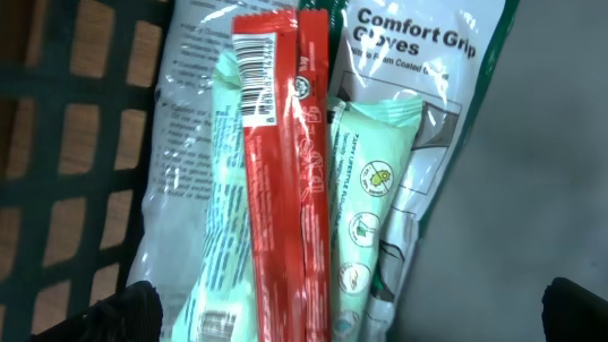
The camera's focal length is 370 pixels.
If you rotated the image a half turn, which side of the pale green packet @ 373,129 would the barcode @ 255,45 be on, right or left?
right
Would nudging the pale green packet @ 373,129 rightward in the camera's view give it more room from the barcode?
yes
